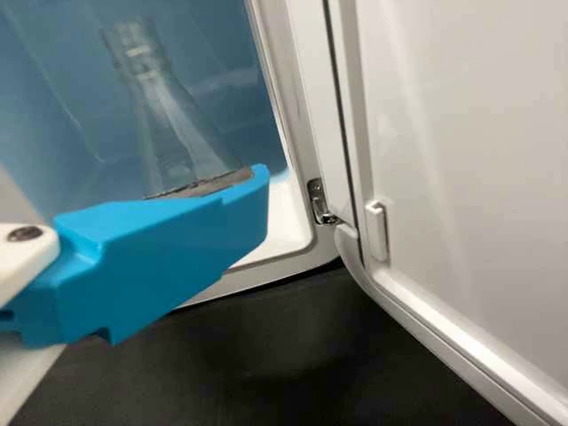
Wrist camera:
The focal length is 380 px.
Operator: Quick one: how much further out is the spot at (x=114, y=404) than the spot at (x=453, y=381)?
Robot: The spot at (x=114, y=404) sits deeper in the scene than the spot at (x=453, y=381), by 43 mm.
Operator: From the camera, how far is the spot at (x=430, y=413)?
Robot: The z-distance from the camera to the spot at (x=430, y=413) is 185 mm.
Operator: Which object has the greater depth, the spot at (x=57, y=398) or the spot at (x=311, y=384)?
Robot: Of the spot at (x=57, y=398) and the spot at (x=311, y=384), the one sitting further away is the spot at (x=57, y=398).
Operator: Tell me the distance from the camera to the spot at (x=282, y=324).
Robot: The camera depth at the spot at (x=282, y=324) is 242 mm.
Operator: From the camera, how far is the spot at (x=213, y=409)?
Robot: The spot at (x=213, y=409) is at a depth of 216 mm.
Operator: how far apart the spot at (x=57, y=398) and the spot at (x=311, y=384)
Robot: The straight-line distance between the spot at (x=57, y=398) and the spot at (x=311, y=384) is 165 mm.
